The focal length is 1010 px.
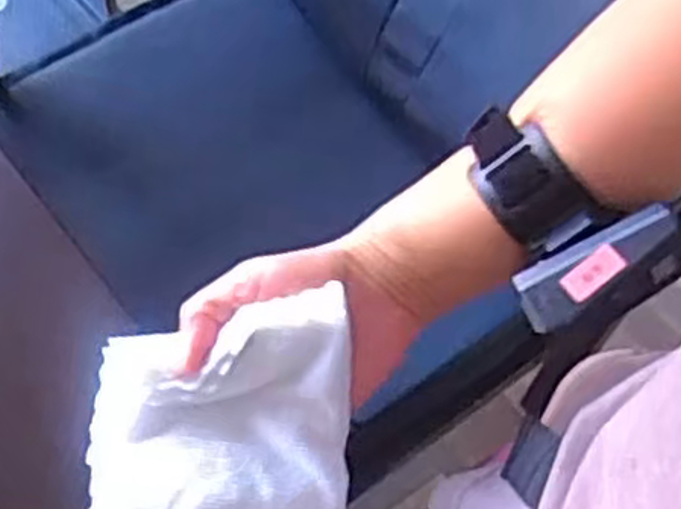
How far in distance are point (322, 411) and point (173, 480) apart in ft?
0.241

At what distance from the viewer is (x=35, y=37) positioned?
146.8 cm

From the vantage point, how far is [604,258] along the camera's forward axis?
417 millimetres

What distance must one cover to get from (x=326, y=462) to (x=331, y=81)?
0.591m

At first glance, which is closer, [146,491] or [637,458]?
[637,458]

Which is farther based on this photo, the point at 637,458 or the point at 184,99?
the point at 184,99

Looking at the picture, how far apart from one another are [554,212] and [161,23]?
0.662 m

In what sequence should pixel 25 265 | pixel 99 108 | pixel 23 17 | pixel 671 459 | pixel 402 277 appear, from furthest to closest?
pixel 23 17 → pixel 99 108 → pixel 25 265 → pixel 402 277 → pixel 671 459

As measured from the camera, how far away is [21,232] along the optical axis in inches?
23.12

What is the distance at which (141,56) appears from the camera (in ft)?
3.216

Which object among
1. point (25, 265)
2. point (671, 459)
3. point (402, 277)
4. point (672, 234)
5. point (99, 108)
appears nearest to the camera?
point (671, 459)

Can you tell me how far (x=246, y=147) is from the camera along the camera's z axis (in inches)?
38.64

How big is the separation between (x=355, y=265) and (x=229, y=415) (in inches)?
3.48

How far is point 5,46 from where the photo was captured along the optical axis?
4.755ft

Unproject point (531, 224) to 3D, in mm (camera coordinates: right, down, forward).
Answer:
(81, -12, 436)

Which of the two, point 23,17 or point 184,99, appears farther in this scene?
point 23,17

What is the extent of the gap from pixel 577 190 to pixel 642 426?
155mm

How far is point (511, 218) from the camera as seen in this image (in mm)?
436

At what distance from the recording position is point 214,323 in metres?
0.444

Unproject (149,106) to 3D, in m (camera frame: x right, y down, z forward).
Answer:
(-0.184, -0.142, 0.974)

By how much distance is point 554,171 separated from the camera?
42.5cm

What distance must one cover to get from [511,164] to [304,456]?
0.522 ft

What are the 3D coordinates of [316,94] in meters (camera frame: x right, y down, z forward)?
(-0.024, -0.155, 0.992)
